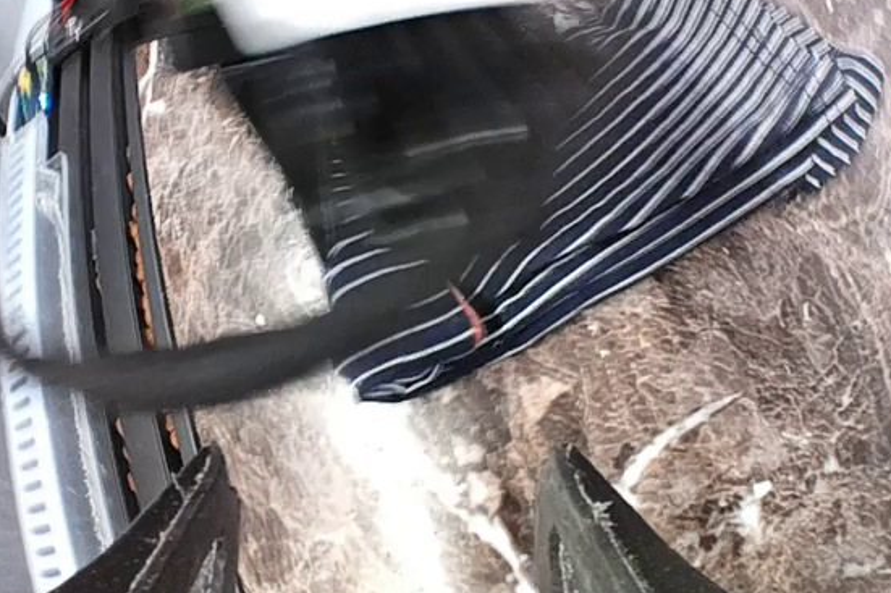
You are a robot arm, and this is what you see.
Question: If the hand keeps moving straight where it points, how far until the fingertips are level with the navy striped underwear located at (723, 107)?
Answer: 4.3 inches

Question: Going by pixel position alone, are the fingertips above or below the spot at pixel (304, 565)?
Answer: above

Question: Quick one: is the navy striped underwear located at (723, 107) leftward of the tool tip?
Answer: no

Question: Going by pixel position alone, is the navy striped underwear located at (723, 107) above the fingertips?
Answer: yes

